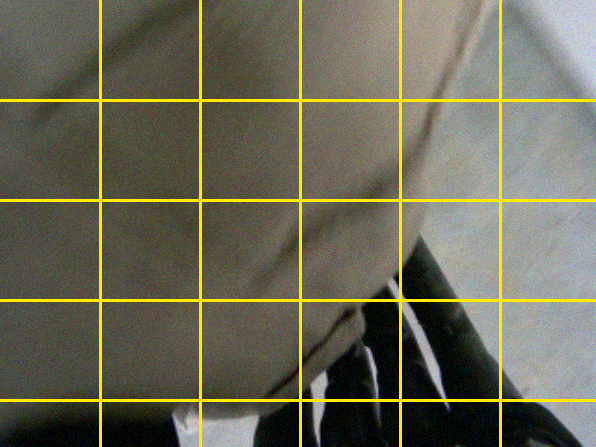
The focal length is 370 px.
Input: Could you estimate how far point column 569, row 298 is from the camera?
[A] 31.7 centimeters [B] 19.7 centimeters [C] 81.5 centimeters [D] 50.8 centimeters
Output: [D]
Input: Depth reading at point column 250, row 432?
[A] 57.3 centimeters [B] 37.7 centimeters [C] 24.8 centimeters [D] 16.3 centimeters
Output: [A]
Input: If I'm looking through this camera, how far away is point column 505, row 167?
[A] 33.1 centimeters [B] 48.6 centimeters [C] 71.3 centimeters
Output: [B]
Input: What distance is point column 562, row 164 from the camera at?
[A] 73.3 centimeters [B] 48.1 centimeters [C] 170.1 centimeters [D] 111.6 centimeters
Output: [B]
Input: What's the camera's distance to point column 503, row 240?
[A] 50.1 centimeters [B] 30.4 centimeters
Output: [A]
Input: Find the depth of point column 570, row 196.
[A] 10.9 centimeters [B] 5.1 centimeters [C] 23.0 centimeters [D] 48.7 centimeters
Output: [D]
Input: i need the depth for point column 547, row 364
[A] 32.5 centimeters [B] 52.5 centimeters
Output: [B]
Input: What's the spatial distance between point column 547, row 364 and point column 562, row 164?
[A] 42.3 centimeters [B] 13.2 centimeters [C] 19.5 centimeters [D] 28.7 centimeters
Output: [D]
